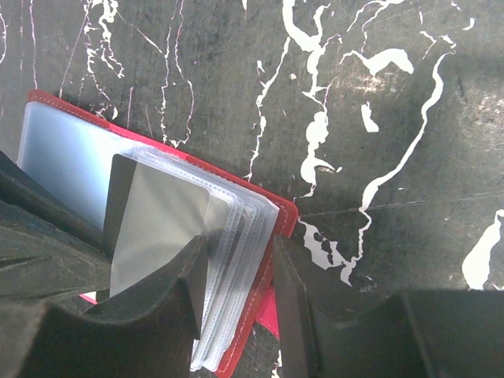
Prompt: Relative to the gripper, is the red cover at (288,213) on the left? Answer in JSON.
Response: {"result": false}

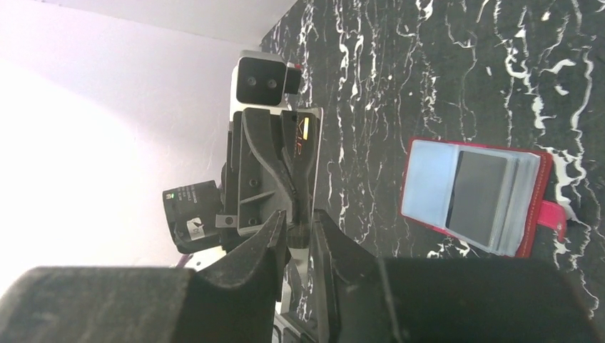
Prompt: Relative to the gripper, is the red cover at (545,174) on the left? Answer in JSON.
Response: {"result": false}

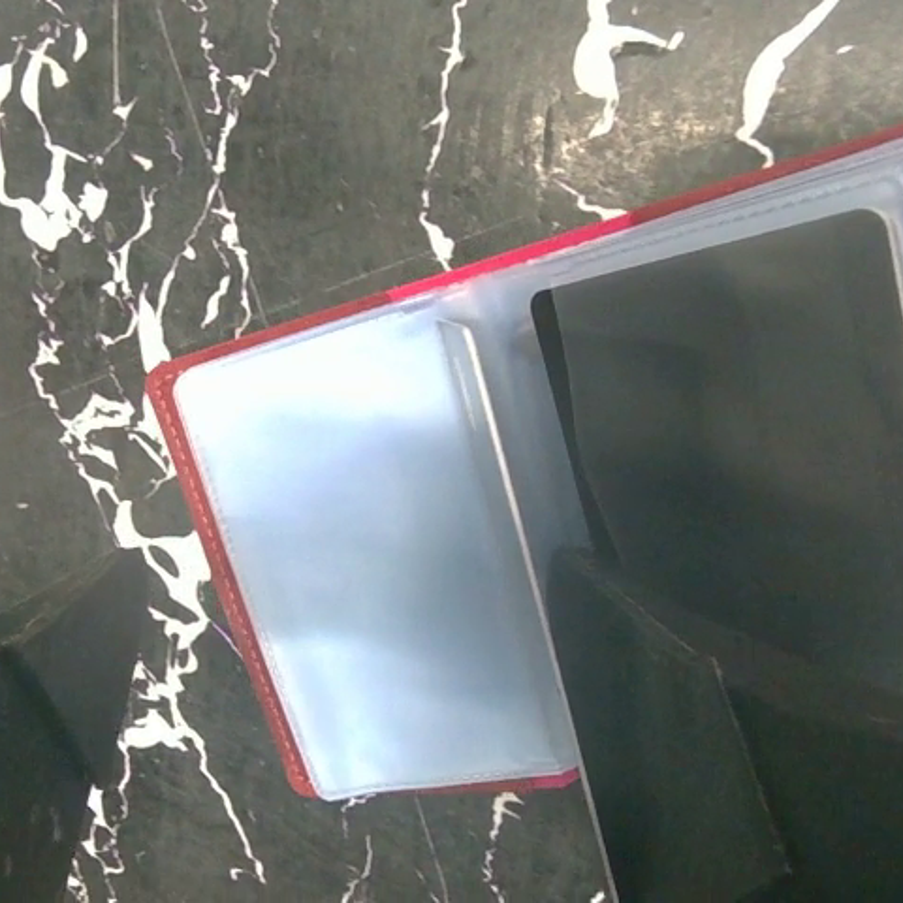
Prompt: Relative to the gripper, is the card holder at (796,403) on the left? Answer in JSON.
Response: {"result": false}

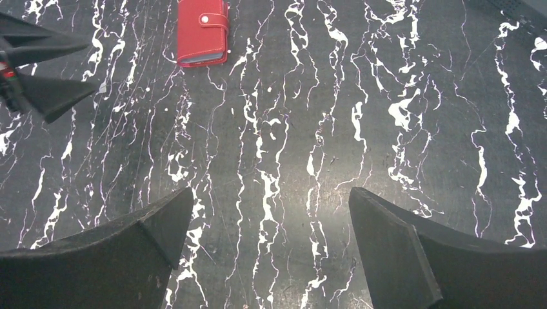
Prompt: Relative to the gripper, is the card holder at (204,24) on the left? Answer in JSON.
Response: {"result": true}

